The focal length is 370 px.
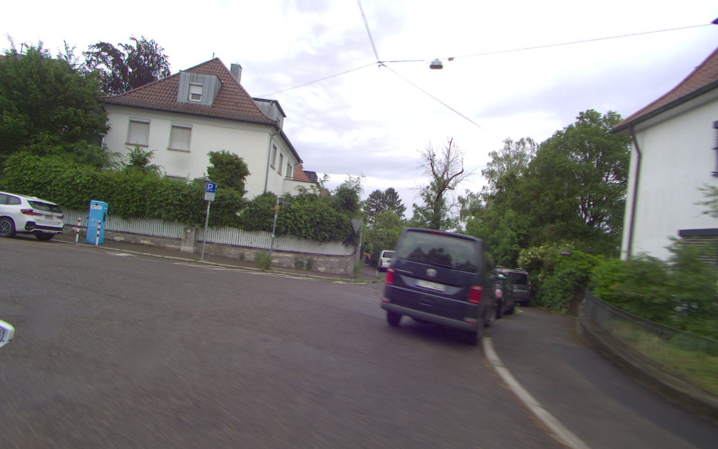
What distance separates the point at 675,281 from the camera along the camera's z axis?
7761 millimetres

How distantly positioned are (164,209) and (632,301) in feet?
60.0

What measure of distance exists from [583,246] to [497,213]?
8208 mm

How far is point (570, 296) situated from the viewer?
16.5 meters

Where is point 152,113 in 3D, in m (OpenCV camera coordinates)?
(-12.66, -7.12, 22.46)

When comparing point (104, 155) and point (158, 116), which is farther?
point (158, 116)

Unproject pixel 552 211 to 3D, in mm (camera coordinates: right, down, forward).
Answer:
(11718, -1357, 22553)

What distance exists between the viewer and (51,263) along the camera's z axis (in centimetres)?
814

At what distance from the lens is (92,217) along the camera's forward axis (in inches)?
627

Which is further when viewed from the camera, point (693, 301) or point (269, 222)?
point (269, 222)

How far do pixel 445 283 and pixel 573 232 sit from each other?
18901mm

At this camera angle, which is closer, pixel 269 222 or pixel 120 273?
pixel 120 273

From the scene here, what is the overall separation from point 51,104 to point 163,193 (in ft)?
39.3

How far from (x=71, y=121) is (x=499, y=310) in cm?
2418

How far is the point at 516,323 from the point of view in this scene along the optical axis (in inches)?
411

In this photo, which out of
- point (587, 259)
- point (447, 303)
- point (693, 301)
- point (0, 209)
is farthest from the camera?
point (587, 259)

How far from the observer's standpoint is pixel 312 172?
4997 centimetres

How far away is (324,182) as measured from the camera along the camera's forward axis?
19873 mm

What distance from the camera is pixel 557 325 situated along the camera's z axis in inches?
453

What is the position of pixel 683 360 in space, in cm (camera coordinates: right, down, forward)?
(430, 161, 492)

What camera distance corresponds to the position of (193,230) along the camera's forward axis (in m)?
17.3

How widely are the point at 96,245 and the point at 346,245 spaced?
11.8 metres

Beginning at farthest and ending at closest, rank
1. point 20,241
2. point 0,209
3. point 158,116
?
point 158,116 > point 0,209 > point 20,241
